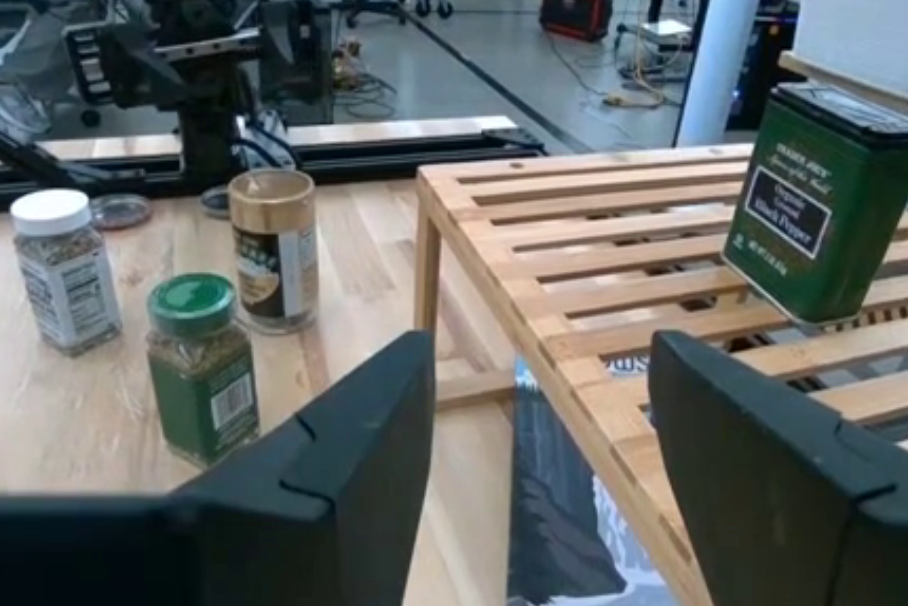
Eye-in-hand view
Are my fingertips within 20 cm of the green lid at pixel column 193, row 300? no
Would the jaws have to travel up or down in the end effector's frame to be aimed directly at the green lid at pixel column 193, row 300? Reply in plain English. In the end effector's frame, pointing straight at the green lid at pixel column 193, row 300 requires the gripper to move down.
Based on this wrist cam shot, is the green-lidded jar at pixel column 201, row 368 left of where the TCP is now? yes
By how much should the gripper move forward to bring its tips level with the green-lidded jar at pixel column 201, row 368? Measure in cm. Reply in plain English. Looks like 22.2 cm.
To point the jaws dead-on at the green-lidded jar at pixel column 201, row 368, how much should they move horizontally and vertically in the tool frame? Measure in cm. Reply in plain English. The gripper should go 15.7 cm left and 13.2 cm down.
